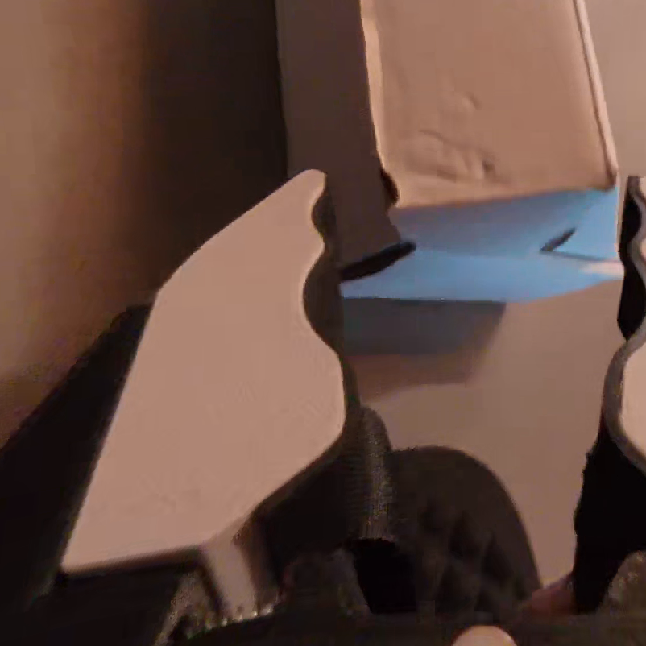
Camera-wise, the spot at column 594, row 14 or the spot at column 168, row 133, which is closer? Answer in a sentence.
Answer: The closer one is the spot at column 168, row 133.
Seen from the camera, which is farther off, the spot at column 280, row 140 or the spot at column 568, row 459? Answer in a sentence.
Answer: The spot at column 568, row 459 lies farther out.
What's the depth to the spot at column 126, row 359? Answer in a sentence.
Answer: I'd say 0.092m.
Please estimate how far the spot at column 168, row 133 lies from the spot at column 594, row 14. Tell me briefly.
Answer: Around 0.315m, point to point.
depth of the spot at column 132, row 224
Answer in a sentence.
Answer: I'd say 0.179m.
